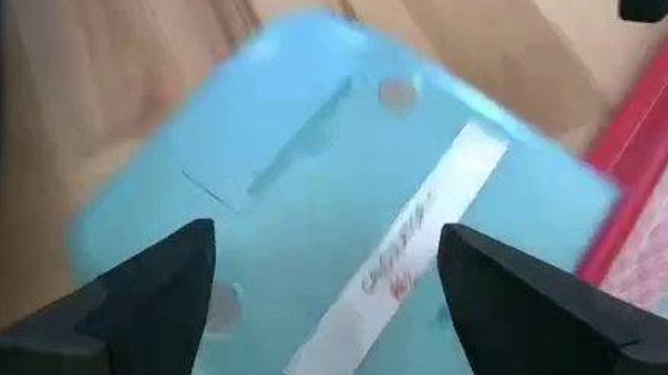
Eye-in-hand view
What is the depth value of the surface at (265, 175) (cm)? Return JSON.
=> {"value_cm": 14.9}
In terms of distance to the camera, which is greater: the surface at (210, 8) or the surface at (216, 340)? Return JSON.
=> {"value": "surface at (210, 8)"}
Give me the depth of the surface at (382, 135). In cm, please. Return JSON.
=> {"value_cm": 15.4}
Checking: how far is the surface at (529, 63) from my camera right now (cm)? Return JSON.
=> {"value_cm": 18.4}
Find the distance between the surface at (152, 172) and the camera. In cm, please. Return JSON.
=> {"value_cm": 15.0}
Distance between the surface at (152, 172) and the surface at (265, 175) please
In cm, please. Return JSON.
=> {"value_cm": 3.6}
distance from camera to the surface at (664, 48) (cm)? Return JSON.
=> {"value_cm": 19.0}
